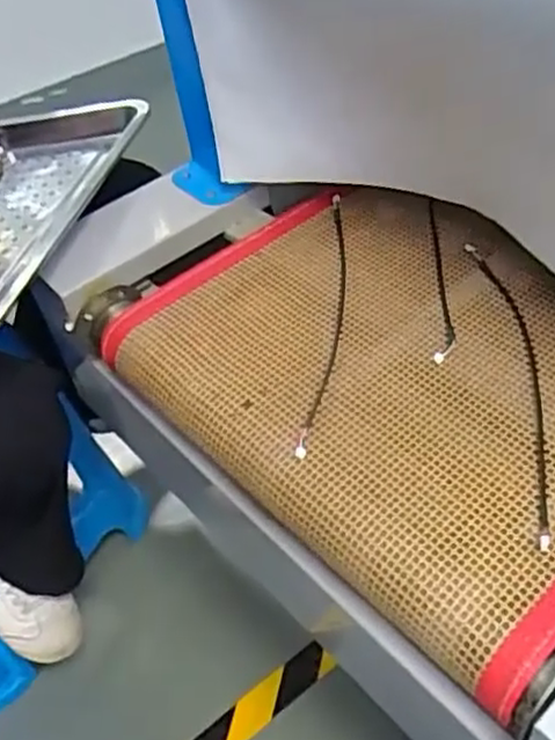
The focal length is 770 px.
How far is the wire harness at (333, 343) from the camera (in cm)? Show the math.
Edges: (340, 196), (302, 460)
Physical span ≈ 20.5 cm
Span in pixels = sqrt((340 - 302)^2 + (460 - 196)^2) = 267 px
Depth = focal length * physical span / span in pixels = 770 * 20.5 / 267 = 59.1 cm
